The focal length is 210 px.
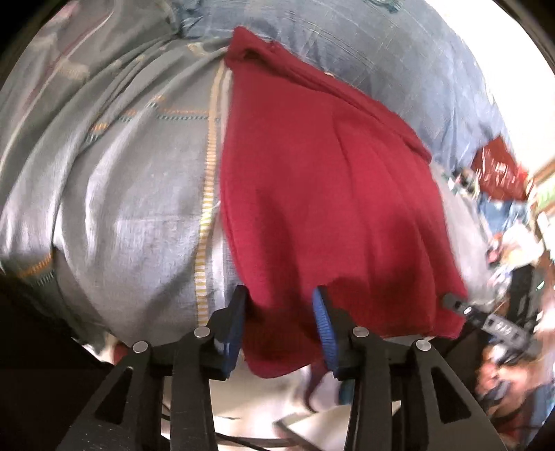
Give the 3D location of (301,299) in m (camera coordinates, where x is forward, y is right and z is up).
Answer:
(0.127, 0.014, -0.039)

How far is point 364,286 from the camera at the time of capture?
0.471 feet

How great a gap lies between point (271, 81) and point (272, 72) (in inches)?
1.34

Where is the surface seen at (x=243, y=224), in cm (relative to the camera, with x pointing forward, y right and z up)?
(12.6, -2.1, 0.6)

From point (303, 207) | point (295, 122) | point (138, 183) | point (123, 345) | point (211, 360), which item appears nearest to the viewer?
point (211, 360)

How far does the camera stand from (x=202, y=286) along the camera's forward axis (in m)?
0.112

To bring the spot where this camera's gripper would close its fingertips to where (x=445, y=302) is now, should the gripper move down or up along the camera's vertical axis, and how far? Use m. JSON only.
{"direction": "down", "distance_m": 0.041}

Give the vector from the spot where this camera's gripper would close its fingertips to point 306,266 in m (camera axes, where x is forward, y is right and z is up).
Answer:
(0.004, 0.018, 0.016)

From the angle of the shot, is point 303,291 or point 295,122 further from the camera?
point 295,122

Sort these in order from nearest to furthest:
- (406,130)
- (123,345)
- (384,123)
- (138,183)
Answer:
(123,345), (138,183), (384,123), (406,130)

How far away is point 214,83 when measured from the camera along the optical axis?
0.177 metres

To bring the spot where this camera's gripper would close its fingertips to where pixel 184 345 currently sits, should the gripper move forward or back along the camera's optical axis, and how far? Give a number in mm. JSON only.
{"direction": "back", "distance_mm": 64}

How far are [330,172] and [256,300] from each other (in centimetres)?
11.7

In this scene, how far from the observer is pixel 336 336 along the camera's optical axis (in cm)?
7.7

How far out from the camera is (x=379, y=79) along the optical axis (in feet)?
1.270

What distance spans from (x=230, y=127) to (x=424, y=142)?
0.646 meters

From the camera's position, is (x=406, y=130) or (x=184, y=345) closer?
(x=184, y=345)

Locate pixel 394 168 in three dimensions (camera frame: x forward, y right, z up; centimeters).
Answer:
(21.7, 13.5, 7.9)

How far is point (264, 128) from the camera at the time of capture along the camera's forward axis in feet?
0.542

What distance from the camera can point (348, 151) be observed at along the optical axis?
190mm

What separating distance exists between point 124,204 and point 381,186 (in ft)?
0.671

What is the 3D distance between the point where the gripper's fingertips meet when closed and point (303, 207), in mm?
61

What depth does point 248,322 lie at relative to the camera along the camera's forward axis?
0.116 m

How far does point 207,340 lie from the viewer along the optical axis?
0.071m

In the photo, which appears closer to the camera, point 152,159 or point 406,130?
point 152,159

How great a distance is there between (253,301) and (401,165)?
244mm

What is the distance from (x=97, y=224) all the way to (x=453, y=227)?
50.4 cm
